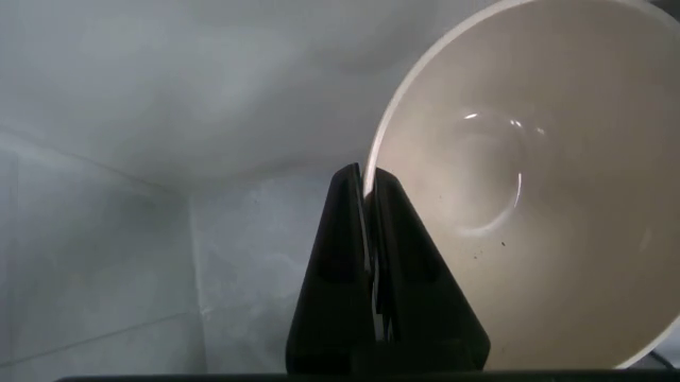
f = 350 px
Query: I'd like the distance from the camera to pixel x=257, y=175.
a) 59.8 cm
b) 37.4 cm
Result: a
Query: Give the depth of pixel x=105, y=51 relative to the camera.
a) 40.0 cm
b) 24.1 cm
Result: b
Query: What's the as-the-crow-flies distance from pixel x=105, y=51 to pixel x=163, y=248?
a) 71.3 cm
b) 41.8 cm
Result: b
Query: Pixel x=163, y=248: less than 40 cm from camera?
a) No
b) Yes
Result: a
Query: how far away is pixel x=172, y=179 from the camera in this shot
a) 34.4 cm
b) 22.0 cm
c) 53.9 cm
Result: c
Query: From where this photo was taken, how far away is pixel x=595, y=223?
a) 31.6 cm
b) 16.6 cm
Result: b
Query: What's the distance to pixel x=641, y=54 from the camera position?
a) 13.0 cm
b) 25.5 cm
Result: a
